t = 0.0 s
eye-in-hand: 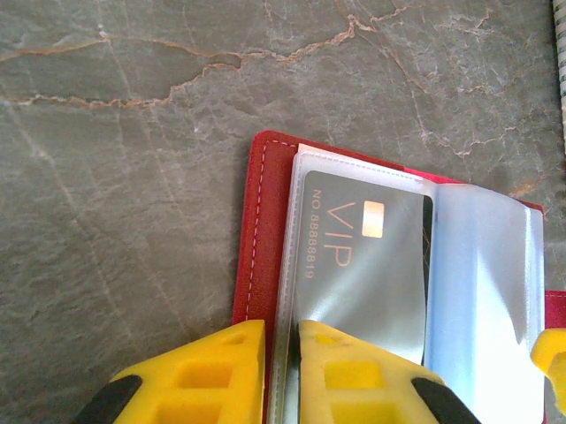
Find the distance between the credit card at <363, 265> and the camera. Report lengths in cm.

10.5 cm.

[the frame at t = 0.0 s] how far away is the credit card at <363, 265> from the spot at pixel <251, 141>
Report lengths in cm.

5.0 cm.

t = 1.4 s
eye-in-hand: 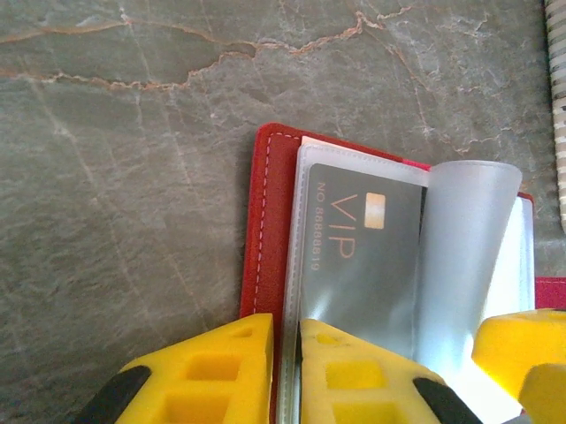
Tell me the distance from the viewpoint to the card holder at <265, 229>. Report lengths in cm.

9.6 cm.

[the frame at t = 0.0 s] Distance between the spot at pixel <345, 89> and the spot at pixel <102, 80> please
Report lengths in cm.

7.9 cm.

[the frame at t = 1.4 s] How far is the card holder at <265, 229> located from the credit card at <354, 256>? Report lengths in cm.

3.0 cm.

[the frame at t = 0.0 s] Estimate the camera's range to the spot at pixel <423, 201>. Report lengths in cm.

12.1 cm.

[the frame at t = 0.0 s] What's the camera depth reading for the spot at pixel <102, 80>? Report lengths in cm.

8.4 cm.

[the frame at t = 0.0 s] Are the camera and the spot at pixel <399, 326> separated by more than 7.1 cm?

Yes.

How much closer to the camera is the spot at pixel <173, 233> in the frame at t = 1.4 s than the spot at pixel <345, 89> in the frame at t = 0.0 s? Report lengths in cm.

3.8 cm.

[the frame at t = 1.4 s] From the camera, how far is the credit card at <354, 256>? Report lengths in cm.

10.6 cm.

